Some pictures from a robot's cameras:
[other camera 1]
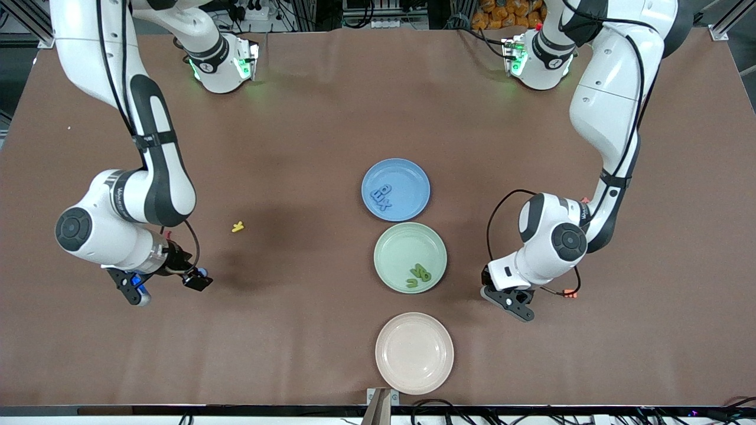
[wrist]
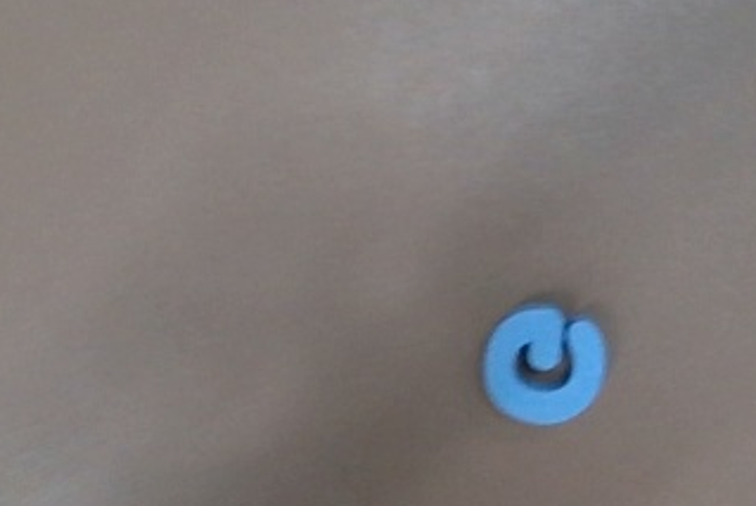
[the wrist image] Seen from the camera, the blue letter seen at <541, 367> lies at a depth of 24.6 cm.
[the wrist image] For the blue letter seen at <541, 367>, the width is 3.3 cm.
